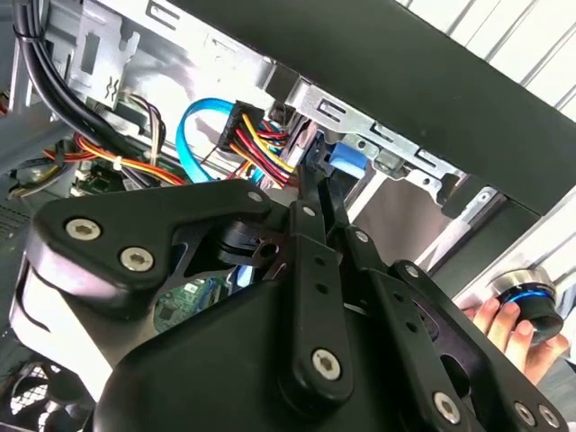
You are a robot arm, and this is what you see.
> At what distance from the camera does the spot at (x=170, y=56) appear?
About 11.3 inches.
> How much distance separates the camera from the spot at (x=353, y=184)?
About 6.8 inches.
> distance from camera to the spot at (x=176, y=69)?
About 11.5 inches.
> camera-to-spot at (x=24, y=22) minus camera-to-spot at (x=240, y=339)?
About 3.3 inches.
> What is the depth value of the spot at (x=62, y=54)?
About 11.0 inches.
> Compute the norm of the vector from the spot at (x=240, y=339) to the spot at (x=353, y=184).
About 4.6 inches.
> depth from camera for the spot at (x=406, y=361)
About 2.9 inches.
